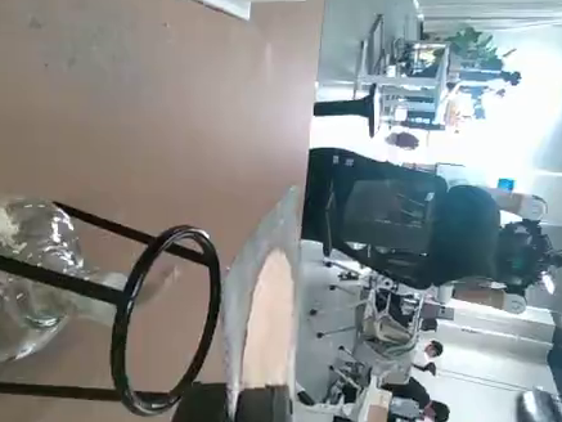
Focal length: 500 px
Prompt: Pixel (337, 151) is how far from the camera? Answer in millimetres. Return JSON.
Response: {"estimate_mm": 1851}

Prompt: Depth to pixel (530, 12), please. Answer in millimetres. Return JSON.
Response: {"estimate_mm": 5833}

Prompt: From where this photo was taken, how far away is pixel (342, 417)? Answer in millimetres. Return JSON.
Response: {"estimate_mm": 2466}

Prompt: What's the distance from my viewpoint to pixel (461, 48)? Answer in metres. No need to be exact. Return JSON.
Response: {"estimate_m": 5.65}

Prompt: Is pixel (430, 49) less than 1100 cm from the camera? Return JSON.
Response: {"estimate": true}

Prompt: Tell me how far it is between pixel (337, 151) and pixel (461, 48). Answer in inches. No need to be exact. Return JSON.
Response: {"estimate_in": 176}

